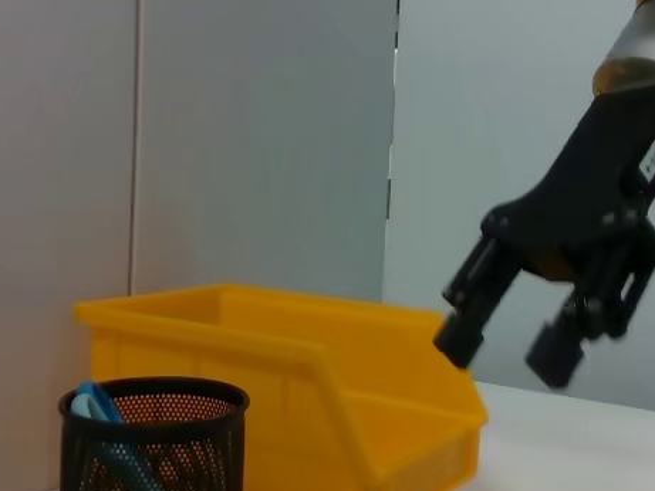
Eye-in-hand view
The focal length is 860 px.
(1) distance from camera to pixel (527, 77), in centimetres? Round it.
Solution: It's 89 centimetres away.
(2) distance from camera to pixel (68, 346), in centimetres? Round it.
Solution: It's 57 centimetres away.
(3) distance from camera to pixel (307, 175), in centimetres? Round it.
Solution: It's 80 centimetres away.
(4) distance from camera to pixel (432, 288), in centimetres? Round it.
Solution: It's 94 centimetres away.
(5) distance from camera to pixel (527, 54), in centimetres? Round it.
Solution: It's 89 centimetres away.
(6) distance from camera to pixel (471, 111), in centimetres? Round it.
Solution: It's 91 centimetres away.
